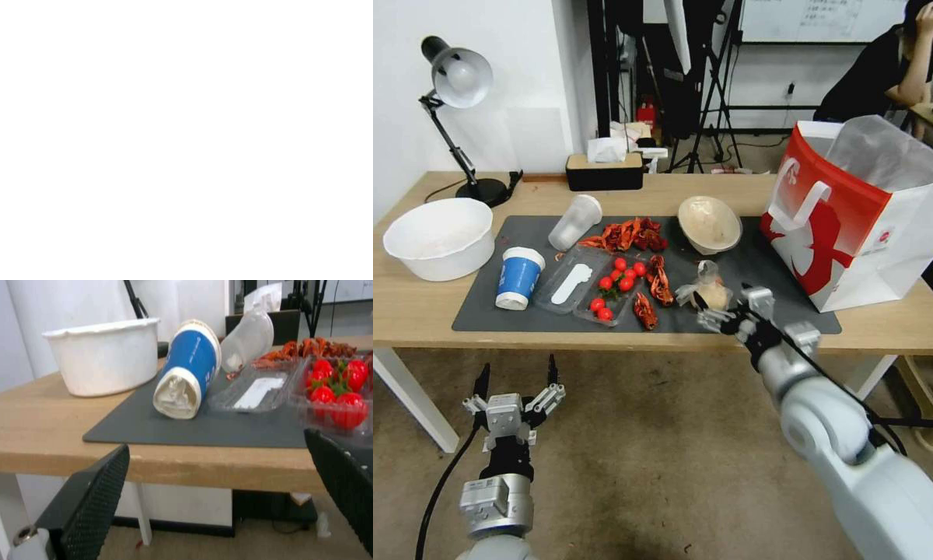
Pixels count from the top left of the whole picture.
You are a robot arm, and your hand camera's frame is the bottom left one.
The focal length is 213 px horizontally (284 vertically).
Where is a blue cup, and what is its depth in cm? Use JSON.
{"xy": [187, 374], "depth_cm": 26.7}
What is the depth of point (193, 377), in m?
0.269
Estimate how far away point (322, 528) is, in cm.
106.6
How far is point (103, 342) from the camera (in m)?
0.361
